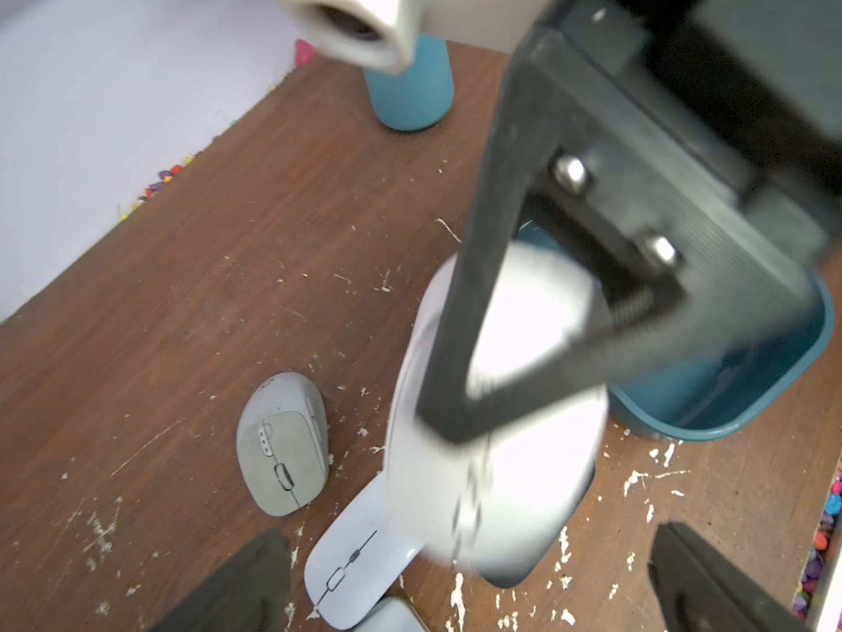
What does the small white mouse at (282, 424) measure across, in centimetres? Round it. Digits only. 7
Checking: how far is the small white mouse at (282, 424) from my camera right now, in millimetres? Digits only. 285
